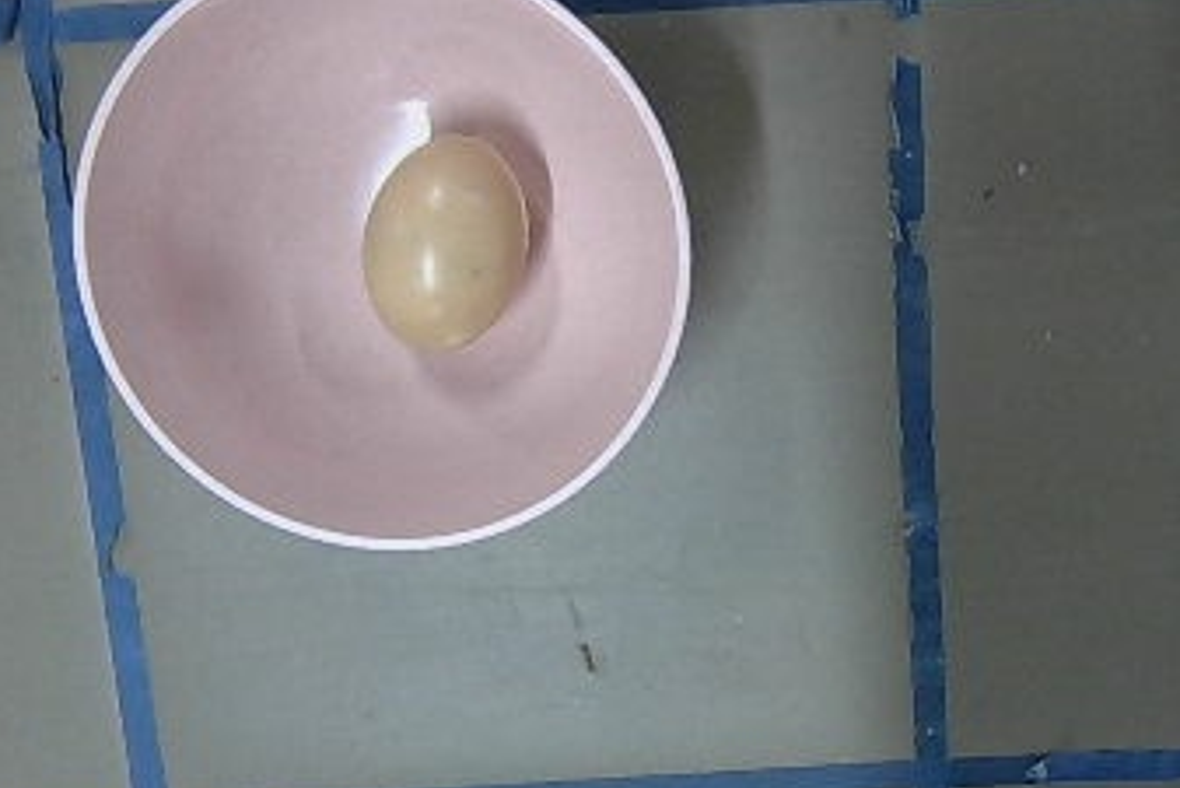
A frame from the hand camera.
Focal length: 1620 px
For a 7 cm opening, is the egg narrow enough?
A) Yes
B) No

A

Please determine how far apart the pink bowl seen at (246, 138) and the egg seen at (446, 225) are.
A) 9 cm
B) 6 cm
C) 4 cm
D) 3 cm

B

